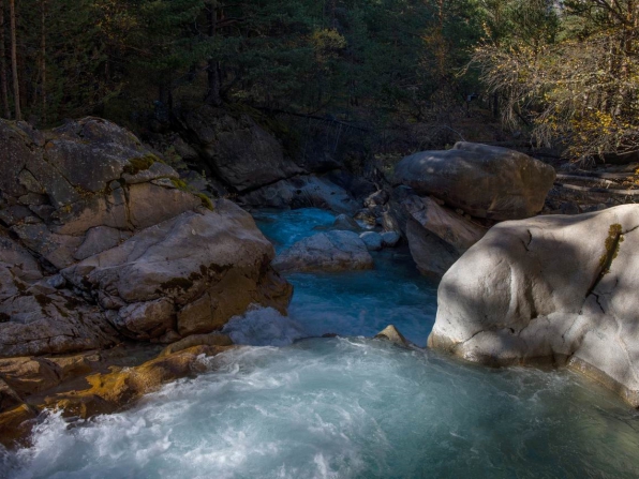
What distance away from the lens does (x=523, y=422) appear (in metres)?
5.22

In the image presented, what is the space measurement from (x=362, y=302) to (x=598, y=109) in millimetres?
6101

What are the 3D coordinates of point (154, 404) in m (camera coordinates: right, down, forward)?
(-1.70, 1.70, 5.12)

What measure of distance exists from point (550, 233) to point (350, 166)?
627 inches

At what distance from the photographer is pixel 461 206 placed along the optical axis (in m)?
11.1

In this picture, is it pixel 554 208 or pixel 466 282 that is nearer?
pixel 466 282

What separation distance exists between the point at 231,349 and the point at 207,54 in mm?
12012

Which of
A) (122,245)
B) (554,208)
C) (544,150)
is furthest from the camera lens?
(544,150)

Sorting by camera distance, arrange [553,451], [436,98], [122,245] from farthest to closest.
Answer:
1. [436,98]
2. [122,245]
3. [553,451]

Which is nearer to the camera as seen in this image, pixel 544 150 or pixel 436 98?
pixel 544 150

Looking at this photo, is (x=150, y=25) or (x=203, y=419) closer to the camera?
(x=203, y=419)

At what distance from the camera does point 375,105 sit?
2153 centimetres

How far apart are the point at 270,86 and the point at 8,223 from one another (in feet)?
44.1

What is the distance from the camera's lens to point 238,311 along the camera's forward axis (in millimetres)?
7300

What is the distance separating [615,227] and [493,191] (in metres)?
4.31

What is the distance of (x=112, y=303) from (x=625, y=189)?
12.1 meters

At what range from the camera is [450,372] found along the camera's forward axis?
6218mm

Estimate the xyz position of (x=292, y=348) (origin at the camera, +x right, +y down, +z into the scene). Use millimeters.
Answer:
(-378, 1514, 6846)

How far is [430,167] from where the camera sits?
11.0 meters

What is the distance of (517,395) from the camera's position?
570 cm

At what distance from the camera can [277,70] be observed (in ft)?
57.8

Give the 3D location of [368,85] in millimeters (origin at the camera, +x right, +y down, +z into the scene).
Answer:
(2091, -6613, 21127)

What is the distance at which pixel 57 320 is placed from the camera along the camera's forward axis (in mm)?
5841
